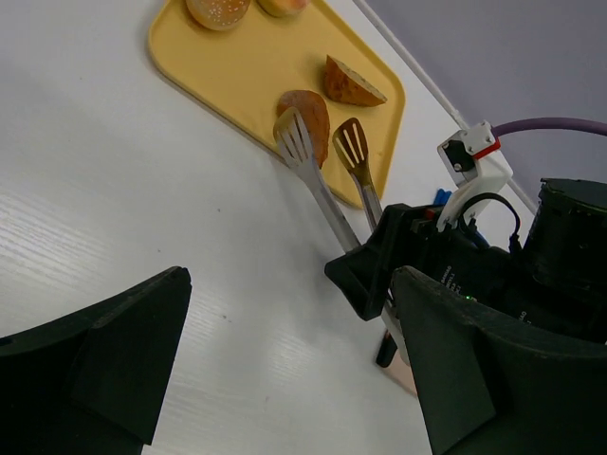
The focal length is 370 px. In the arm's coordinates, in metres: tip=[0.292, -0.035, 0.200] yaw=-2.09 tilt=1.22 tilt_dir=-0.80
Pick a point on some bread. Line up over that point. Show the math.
Bread: pixel (310, 104)
Spot straight below the gripper: (159, 298)
Offset right in the image: about 0.128 m
Offset up in the image: about 0.205 m
Image right, in the arm's axes = (cos(yaw), sin(yaw)) = (cos(-2.09), sin(-2.09)) = (-0.496, -0.868)
Image up, in the arm's axes = (-sin(yaw), cos(yaw)) = (0.868, -0.496)
Move = offset right * image right + offset up * image up = 0.128 * (-0.496, -0.868) + 0.205 * (0.868, -0.496) = (0.114, -0.213) m
Target = tip + move = (0.292, -0.035) + (0.114, -0.213) = (0.406, -0.248) m
Distance to move = sqrt(0.114^2 + (-0.213)^2) = 0.242 m
Lined up already (within 0.02 m)? 0.242 >= 0.02, so no
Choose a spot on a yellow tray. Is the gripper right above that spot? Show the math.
Yellow tray: pixel (239, 70)
Spot straight below the gripper: (159, 298)
Offset right in the image: about 0.057 m
Offset up in the image: about 0.231 m
Image right, in the arm's axes = (cos(yaw), sin(yaw)) = (cos(-2.09), sin(-2.09)) = (-0.496, -0.868)
Image up, in the arm's axes = (-sin(yaw), cos(yaw)) = (0.868, -0.496)
Move = offset right * image right + offset up * image up = 0.057 * (-0.496, -0.868) + 0.231 * (0.868, -0.496) = (0.172, -0.164) m
Target = tip + move = (0.292, -0.035) + (0.172, -0.164) = (0.464, -0.199) m
Distance to move = sqrt(0.172^2 + (-0.164)^2) = 0.238 m
Lined up (within 0.02 m)? 0.238 >= 0.02, so no
